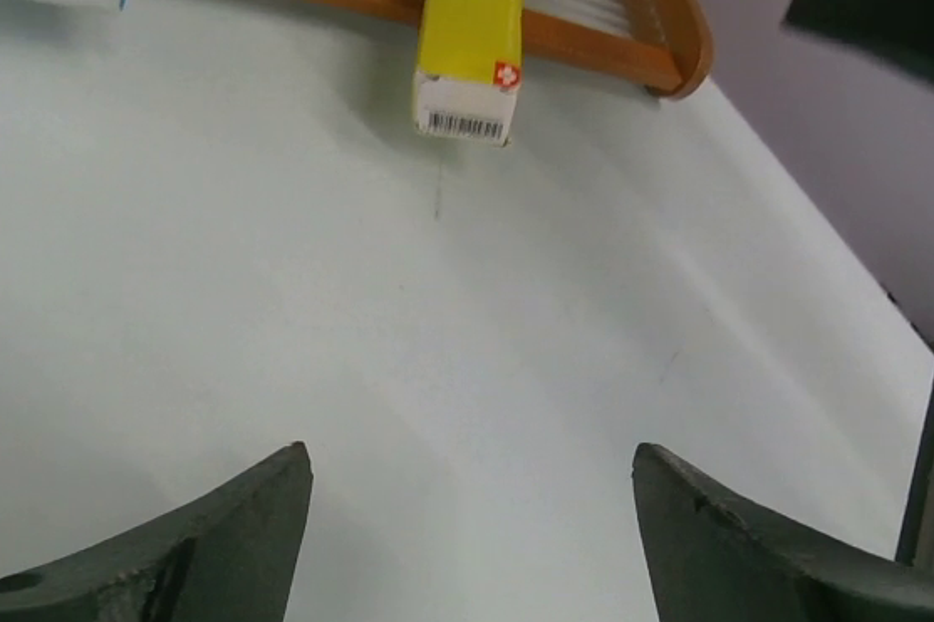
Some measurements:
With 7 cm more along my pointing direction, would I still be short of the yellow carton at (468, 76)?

yes

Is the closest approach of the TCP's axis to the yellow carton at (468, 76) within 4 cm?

yes

